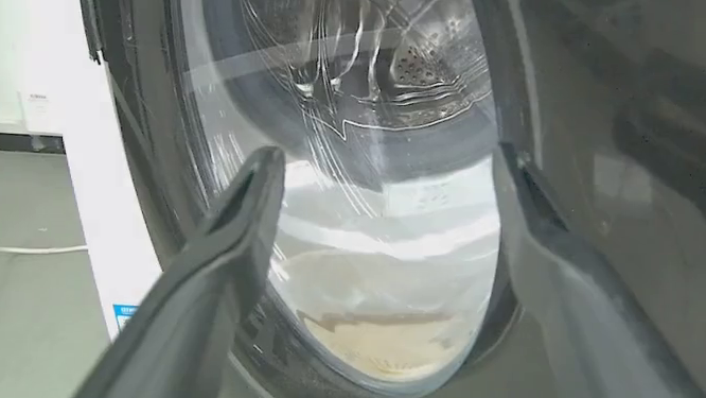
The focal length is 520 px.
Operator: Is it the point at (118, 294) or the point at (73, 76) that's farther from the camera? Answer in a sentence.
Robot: I think the point at (118, 294).
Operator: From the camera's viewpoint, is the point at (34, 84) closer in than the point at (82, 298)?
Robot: nope
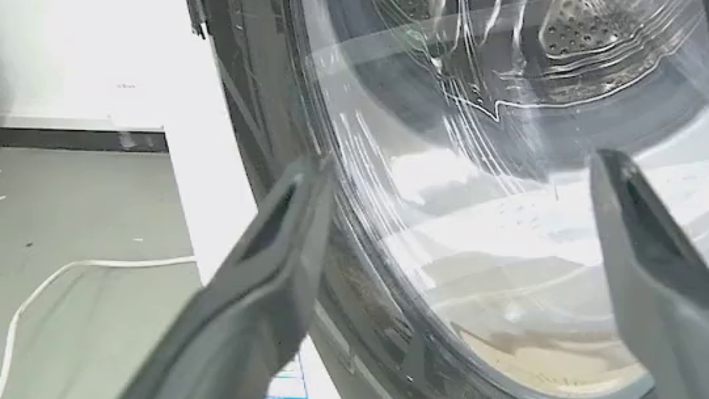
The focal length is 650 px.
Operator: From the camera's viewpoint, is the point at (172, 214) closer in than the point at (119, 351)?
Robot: nope
